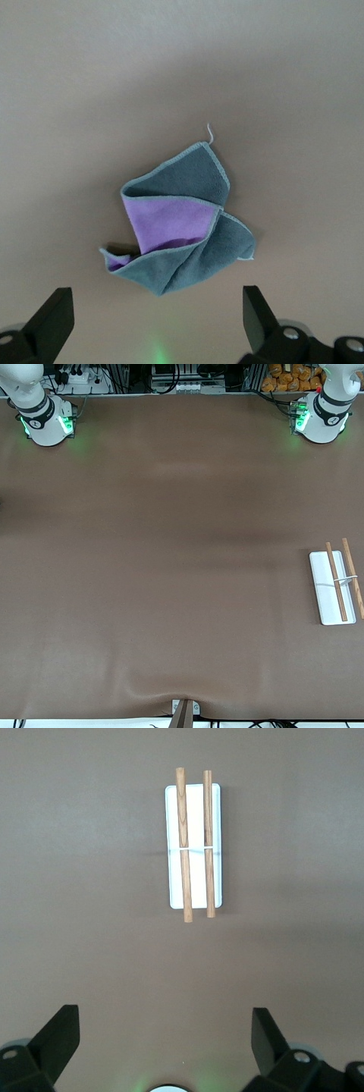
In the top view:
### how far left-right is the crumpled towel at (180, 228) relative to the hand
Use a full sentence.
Compared with the fingertips, the crumpled towel at (180, 228) sits off to the side by 1.5 centimetres to the right.

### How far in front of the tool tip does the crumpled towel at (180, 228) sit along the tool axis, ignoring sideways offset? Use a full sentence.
The fingertips would draw even with the crumpled towel at (180, 228) after a forward move of 19.5 centimetres.

